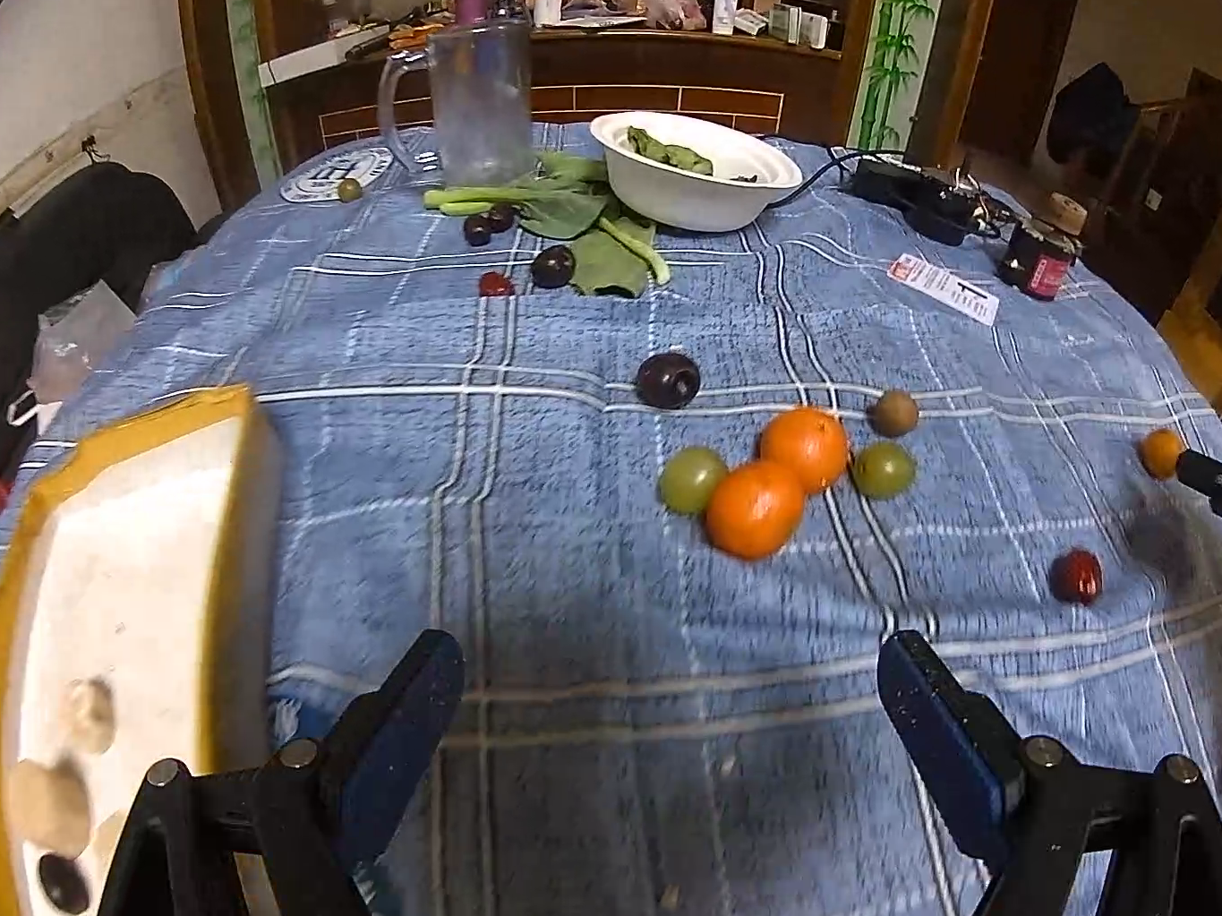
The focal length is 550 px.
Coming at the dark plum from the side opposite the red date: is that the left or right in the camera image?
Left.
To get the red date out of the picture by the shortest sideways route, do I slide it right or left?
Right.
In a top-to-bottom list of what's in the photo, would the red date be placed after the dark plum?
Yes.
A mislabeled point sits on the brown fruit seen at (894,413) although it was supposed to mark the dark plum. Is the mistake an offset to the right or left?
Right.
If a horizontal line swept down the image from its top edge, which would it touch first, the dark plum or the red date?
The dark plum.
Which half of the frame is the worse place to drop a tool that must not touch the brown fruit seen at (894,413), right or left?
Right.
